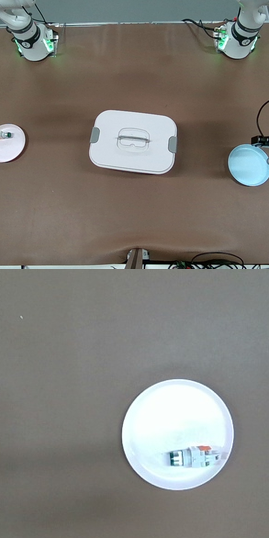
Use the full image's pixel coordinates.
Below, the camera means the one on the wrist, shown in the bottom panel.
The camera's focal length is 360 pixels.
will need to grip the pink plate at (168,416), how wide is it 188 millimetres
